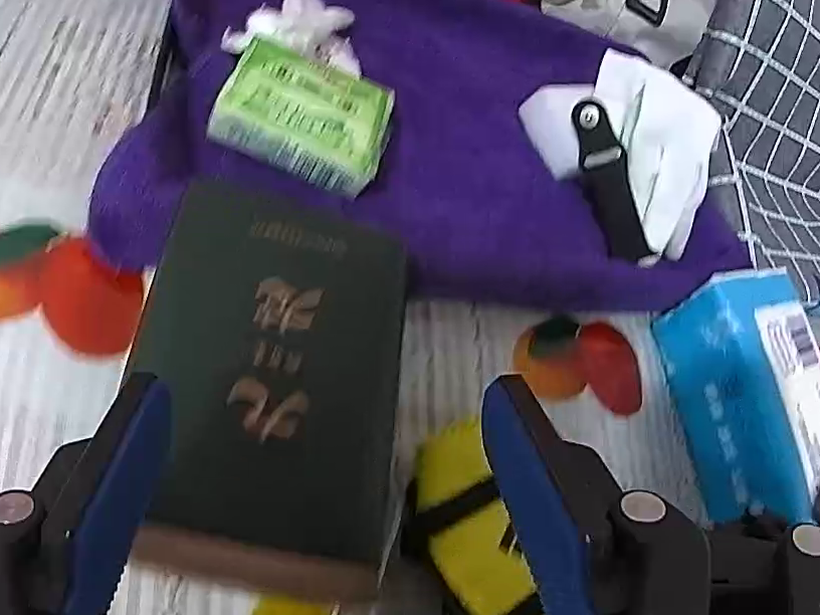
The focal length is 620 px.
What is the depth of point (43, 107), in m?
0.266
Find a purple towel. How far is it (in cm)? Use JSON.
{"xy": [462, 189], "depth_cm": 31.0}
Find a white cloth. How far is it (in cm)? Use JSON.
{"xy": [663, 122], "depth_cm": 30.8}
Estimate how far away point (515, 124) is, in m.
0.352
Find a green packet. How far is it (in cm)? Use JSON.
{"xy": [317, 122], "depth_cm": 26.1}
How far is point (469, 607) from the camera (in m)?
0.175
